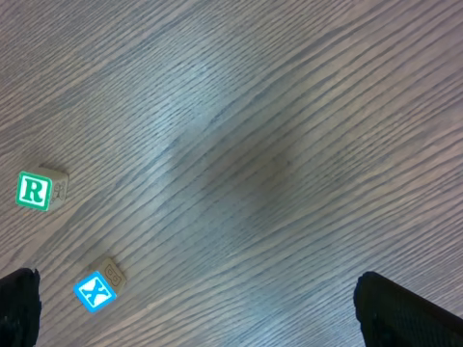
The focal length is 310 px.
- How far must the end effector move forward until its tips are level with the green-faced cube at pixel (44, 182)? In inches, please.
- 6.5 inches
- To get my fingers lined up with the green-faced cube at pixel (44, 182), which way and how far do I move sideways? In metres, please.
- Left: 0.139 metres
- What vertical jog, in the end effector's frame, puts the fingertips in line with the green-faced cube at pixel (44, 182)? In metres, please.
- Down: 0.048 metres
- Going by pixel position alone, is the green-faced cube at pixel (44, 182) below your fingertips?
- No
